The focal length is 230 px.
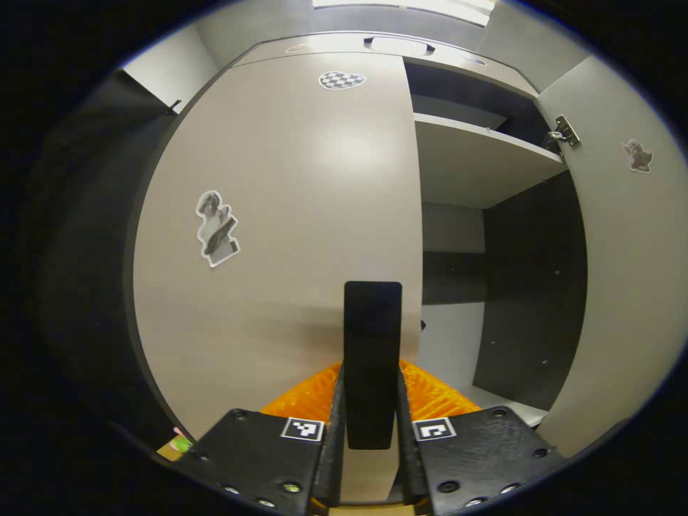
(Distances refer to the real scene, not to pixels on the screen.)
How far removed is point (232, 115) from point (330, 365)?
0.26 m

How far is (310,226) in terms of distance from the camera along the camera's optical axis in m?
0.15

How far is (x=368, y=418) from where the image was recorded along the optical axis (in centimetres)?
10.6

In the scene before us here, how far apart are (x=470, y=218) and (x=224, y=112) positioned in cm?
48.2

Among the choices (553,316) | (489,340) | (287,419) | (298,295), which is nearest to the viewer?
(287,419)

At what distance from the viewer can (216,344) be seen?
139mm

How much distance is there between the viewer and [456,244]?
16.88 inches

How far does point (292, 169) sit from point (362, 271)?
0.317 ft

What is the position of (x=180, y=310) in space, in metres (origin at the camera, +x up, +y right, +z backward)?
(-0.045, -0.130, -0.141)

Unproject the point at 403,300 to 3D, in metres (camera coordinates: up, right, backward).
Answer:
(-0.031, 0.038, -0.141)

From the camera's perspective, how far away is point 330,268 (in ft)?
0.47

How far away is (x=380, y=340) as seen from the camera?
4.36 inches

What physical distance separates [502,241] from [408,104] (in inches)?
13.31

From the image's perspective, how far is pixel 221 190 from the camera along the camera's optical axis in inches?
5.94

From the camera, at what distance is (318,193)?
15.0 centimetres

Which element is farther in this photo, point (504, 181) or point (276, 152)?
point (504, 181)

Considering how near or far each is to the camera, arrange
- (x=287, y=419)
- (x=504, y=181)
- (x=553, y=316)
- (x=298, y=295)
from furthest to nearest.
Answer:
(x=504, y=181) > (x=553, y=316) > (x=298, y=295) > (x=287, y=419)

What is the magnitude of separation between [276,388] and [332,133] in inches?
8.66

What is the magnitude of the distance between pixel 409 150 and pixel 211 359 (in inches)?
9.28

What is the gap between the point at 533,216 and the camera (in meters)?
0.26

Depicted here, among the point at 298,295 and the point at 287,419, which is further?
the point at 298,295

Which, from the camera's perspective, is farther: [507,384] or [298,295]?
[507,384]

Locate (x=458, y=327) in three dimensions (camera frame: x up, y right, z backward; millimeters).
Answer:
(-167, 235, -415)
